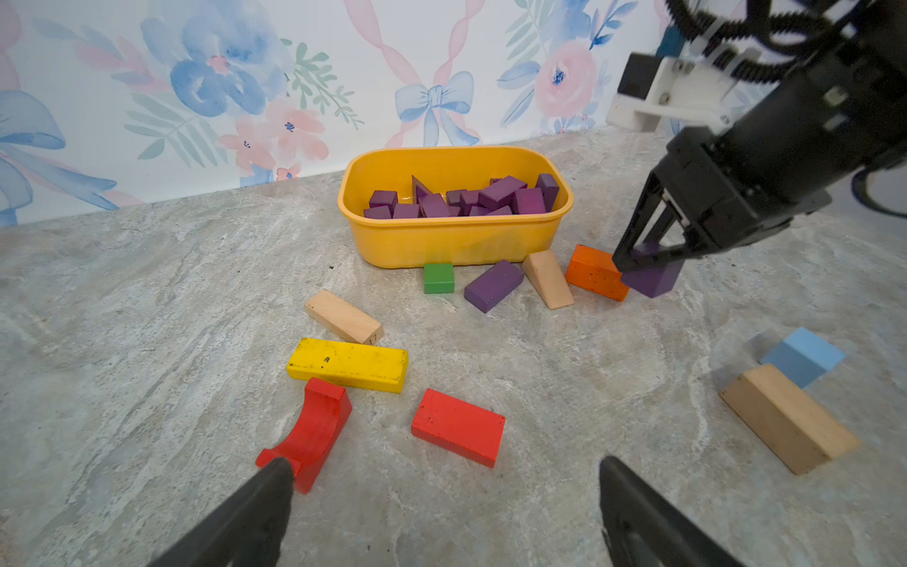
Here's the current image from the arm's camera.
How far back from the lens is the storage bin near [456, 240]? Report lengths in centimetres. 31.6
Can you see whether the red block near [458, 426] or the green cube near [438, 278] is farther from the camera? green cube
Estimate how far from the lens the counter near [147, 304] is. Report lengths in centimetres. 30.9
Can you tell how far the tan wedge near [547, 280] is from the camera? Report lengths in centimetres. 31.7
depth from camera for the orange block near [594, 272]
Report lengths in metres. 0.312
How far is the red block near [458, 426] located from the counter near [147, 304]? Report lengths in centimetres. 32.3
